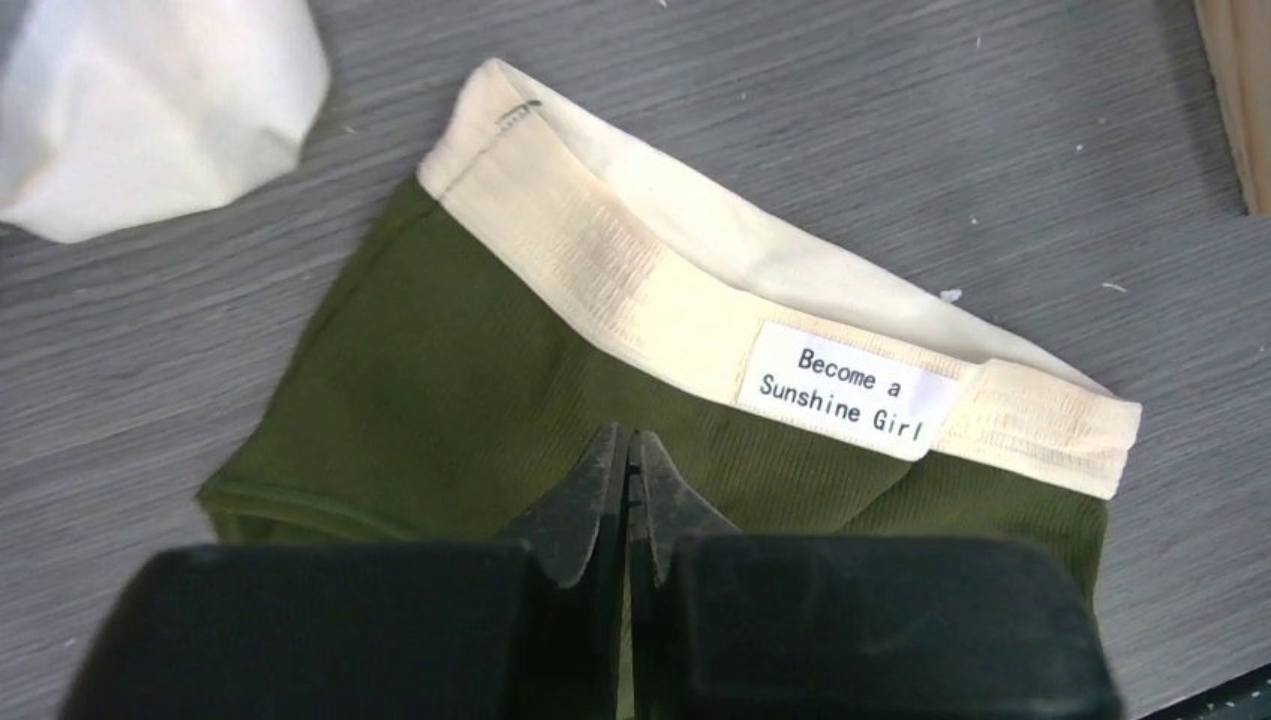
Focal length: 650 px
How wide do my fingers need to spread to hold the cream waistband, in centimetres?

5.8

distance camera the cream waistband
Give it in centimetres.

19.1

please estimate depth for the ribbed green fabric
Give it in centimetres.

18.8

